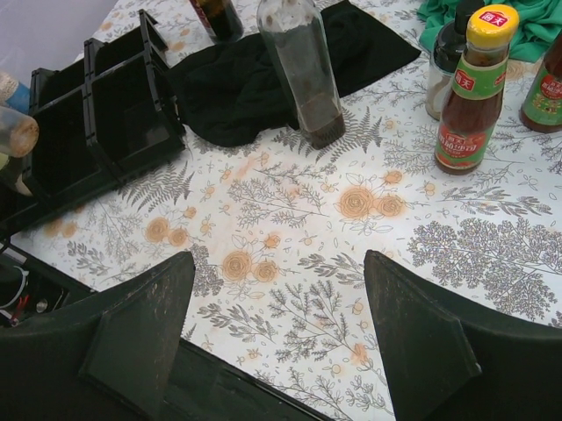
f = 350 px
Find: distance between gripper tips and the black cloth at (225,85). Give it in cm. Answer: 42.6 centimeters
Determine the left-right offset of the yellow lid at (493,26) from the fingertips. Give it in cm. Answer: 15.4 centimeters right
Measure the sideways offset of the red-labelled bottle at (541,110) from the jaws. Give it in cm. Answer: 28.2 centimeters right
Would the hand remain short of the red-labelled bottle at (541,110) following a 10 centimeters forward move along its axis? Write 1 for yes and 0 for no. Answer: 1
